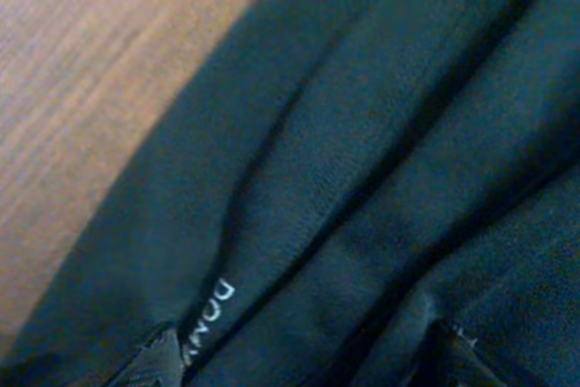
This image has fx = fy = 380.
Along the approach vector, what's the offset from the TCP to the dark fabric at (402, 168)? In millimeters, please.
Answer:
approx. 36 millimeters
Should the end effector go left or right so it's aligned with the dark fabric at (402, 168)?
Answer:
right
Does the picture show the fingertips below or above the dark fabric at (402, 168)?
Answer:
below
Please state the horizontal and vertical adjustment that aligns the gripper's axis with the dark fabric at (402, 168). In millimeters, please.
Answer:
28 millimeters right, 33 millimeters up
